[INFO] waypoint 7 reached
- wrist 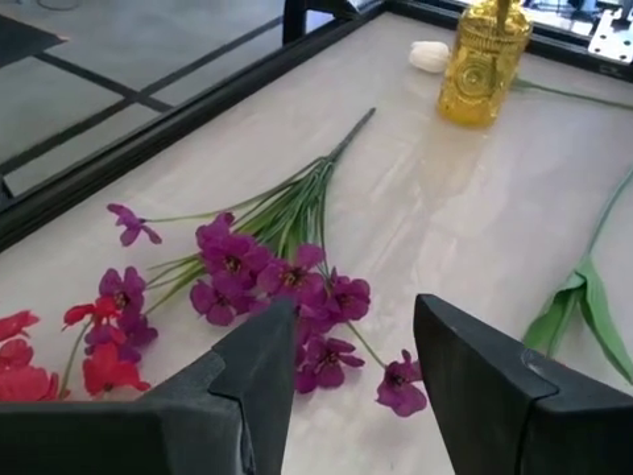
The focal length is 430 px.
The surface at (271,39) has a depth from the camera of 2.680 metres.
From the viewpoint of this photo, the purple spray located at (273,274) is 0.220 metres away.
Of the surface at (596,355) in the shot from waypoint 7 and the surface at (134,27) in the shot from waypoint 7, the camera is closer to the surface at (596,355) in the shot from waypoint 7.
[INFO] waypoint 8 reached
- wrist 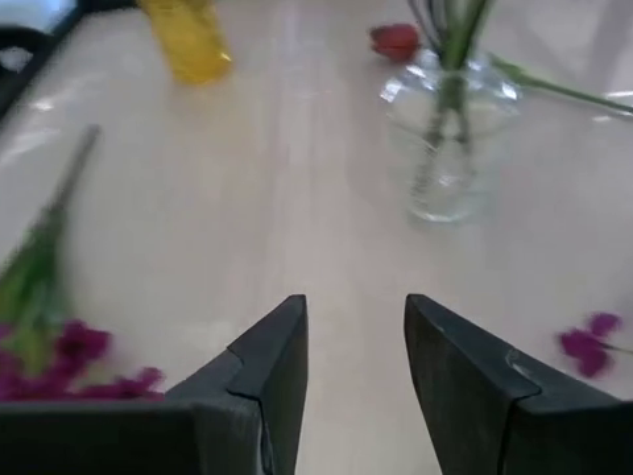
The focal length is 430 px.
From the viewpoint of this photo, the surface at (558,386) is 0.061 metres away.
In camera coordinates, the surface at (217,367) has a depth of 0.068 metres.
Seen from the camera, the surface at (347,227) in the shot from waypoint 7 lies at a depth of 0.325 metres.
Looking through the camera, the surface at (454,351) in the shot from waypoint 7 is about 0.080 metres away.
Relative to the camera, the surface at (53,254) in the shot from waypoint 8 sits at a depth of 0.305 metres.
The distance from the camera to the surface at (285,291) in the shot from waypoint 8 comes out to 0.266 metres.
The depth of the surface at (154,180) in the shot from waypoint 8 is 0.354 metres.
